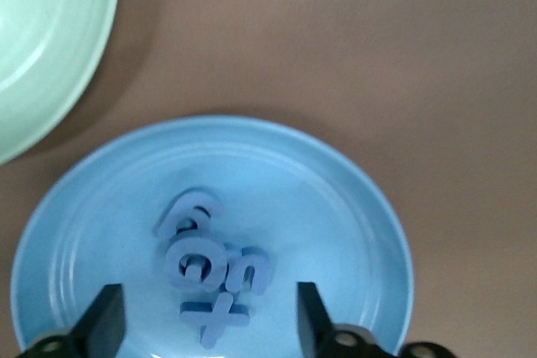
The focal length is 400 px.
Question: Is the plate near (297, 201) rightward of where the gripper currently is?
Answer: Yes.

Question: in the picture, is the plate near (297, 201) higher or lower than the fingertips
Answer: Higher.

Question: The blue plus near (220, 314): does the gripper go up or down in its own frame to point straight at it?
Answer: Down.

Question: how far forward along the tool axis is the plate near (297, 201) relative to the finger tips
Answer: 4.0 cm.

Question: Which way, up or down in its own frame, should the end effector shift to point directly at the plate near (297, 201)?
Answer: Up.

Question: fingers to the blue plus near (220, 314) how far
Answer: 5.2 cm.

